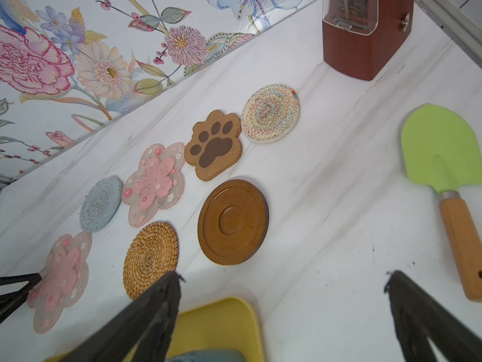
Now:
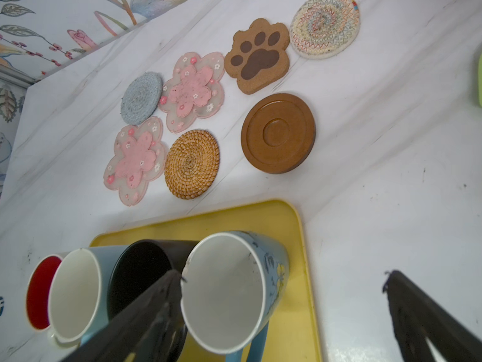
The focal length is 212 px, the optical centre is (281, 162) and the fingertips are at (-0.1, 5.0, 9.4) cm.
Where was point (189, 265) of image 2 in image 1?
out of view
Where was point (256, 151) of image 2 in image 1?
[212, 242]
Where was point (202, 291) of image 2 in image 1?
out of view
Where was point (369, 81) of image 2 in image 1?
[312, 161]
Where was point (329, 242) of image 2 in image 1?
[289, 342]
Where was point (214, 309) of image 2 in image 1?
out of view
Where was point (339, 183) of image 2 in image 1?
[294, 270]
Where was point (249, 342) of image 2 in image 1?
out of view
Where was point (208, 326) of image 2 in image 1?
out of view
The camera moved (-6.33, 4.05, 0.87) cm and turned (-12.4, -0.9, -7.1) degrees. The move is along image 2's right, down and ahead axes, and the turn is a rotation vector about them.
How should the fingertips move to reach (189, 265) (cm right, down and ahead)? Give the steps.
Same point in image 1: out of view, so can't triangulate
Estimated depth ≈ 18.3 cm
Right of the camera ≈ -7.9 cm
Down from the camera ≈ 8.3 cm
Offset = (right, down, depth) − fingertips = (-7.9, 8.3, 18.3) − (-0.1, 5.0, 9.4) = (-7.8, 3.3, 8.9) cm
Is that point where the fingertips would close? no
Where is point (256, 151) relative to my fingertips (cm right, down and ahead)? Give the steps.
Same point in image 1: (212, 242)
Lens distortion: small
With the camera's turn undone = (212, 242) rotated by (12.4, 0.9, 7.1) degrees = (213, 184)
Parallax in x = 213 − 256 = -43 px
Pixels from centre = 213 − 281 = -68 px
Depth = (focal length × move right − pixels from centre × move ahead) ÷ parallax = (212 × (-6.33) − (-68) × 0.87) ÷ (-43) = (-1341.96 − (-59.16)) ÷ (-43) = -1282.8 ÷ (-43) = 29.8 cm
Right of the camera = (x − centre x) × depth ÷ focal length = (256 − 281) × 29.8 ÷ 212 = -3.5 cm
Down from the camera = (y − centre y) × depth ÷ focal length = (151 − 162) × 29.8 ÷ 212 = -1.5 cm
Offset = (right, down, depth) − fingertips = (-3.5, -1.5, 29.8) − (-0.1, 5.0, 9.4) = (-3.4, -6.5, 20.4) cm
Is that point where the fingertips would close? no
